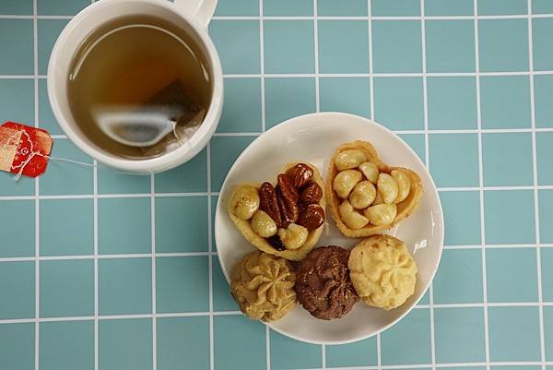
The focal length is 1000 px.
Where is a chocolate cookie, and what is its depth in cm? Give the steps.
Pixel: (325, 283)
Edges: (322, 246), (329, 319)
Size in pixels = √((329 − 322)² + (319 − 246)²) = 73 px
Actual size ≈ 4.7 cm
Depth = focal length × actual size / size in pixels = 1000 × 4.7 / 73 = 64.4 cm
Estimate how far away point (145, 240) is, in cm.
70.3
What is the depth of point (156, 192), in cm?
70.2
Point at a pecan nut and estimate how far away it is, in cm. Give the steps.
Pixel: (270, 203)
Edges: (263, 183), (279, 227)
Size in pixels = √((279 − 263)² + (227 − 183)²) = 47 px
Actual size ≈ 3.0 cm
Depth = focal length × actual size / size in pixels = 1000 × 3.0 / 47 = 63.8 cm
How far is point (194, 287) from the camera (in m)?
0.703
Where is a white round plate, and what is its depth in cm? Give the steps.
Pixel: (318, 153)
Edges: (283, 124), (394, 323)
Size in pixels = √((394 − 283)² + (323 − 124)²) = 228 px
Actual size ≈ 15.3 cm
Depth = focal length × actual size / size in pixels = 1000 × 15.3 / 228 = 67.1 cm
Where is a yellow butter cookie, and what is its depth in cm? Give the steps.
Pixel: (382, 271)
Edges: (369, 237), (397, 306)
Size in pixels = √((397 − 369)² + (306 − 237)²) = 74 px
Actual size ≈ 4.8 cm
Depth = focal length × actual size / size in pixels = 1000 × 4.8 / 74 = 64.9 cm
